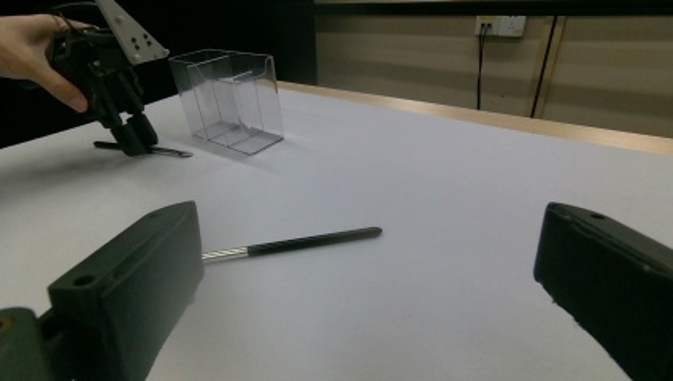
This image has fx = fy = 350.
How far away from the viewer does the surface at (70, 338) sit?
Depth: 5.3 centimetres.
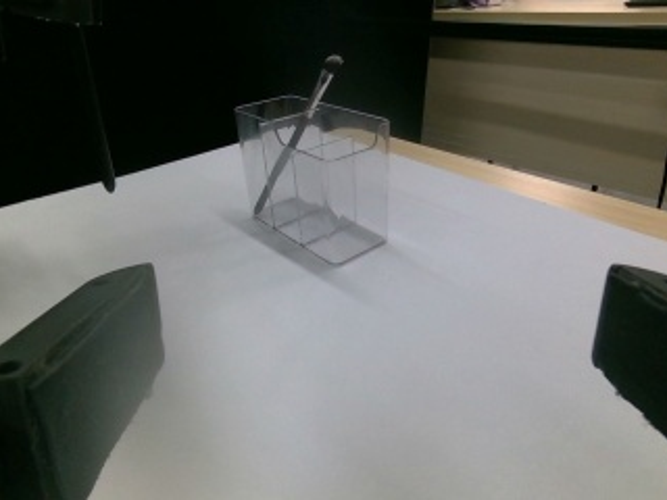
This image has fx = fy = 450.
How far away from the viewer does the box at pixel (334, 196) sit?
Depth: 31.7 centimetres.
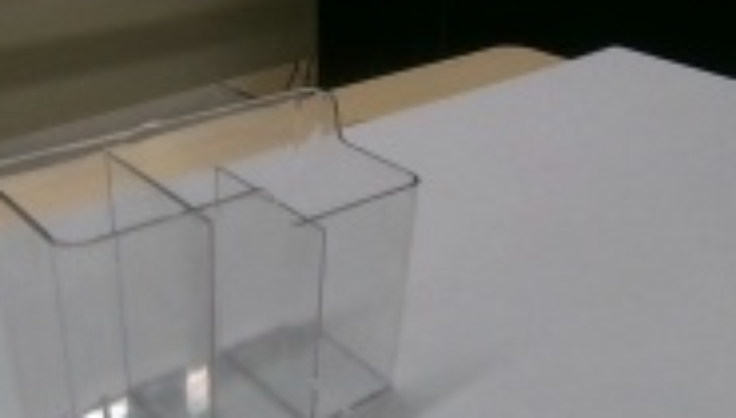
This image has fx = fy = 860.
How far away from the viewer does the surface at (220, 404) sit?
Depth: 25.7 centimetres.
